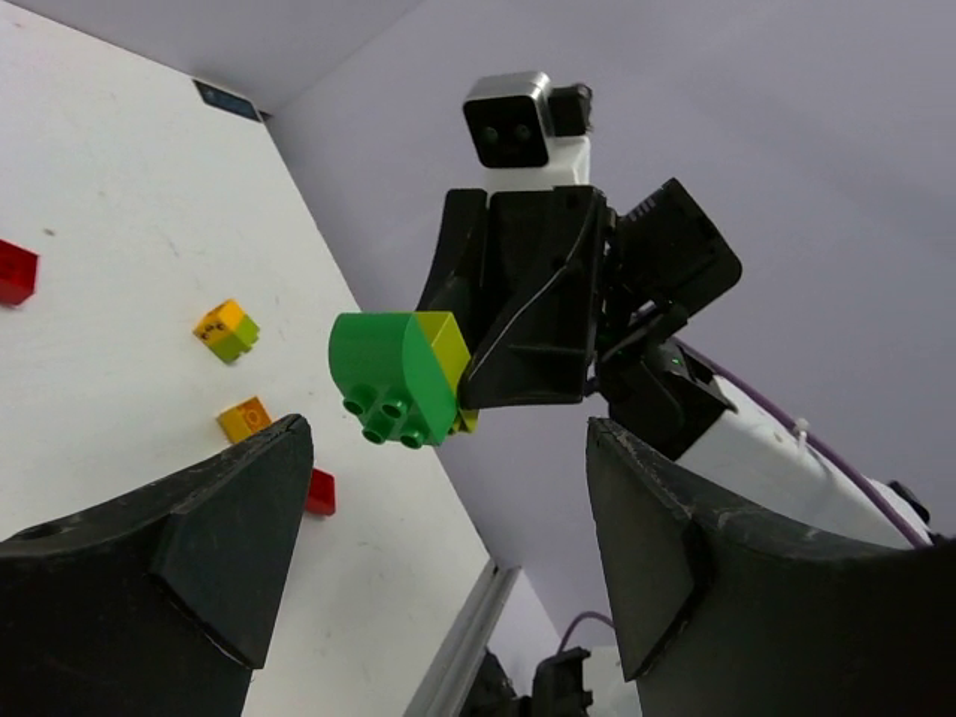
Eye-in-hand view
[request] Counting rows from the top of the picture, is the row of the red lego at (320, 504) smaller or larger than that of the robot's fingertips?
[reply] Larger
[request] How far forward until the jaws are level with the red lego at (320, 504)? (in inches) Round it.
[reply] About 6 in
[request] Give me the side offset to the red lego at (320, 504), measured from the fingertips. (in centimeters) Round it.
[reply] 13 cm to the left
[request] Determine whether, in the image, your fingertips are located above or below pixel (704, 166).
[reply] Below
